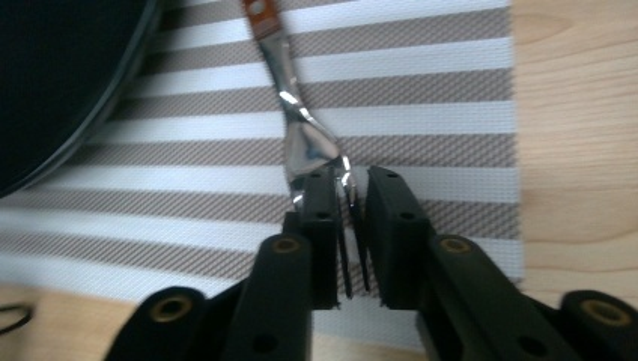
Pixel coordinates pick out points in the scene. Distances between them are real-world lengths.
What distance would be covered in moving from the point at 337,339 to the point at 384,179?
0.201ft

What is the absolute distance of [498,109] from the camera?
108 mm

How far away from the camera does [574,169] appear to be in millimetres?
99

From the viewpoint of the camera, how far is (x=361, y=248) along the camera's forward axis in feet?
0.313

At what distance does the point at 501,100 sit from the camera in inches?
4.24

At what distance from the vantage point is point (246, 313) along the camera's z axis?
51mm

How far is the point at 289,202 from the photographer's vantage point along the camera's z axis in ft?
0.400

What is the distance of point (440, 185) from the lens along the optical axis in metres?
0.110

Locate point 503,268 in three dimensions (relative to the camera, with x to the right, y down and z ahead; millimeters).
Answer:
(57, 27, 100)

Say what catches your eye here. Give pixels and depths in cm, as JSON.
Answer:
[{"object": "round black plate", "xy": [60, 83], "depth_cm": 16.8}, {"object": "reddish-brown wooden handle", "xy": [264, 18], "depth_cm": 13.4}, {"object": "grey-and-white striped placemat", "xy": [420, 106], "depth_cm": 11.5}]

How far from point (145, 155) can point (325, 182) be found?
103 millimetres

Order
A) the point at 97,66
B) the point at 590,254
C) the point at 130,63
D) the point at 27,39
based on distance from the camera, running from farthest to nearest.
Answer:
1. the point at 27,39
2. the point at 97,66
3. the point at 130,63
4. the point at 590,254

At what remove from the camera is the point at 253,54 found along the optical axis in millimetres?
140

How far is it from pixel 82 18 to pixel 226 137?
0.114 m

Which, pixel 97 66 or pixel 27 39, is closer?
pixel 97 66

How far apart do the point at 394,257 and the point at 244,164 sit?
0.080 meters

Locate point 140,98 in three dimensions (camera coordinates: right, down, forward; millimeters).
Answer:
(-86, -39, 157)

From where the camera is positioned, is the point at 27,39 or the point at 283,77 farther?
the point at 27,39
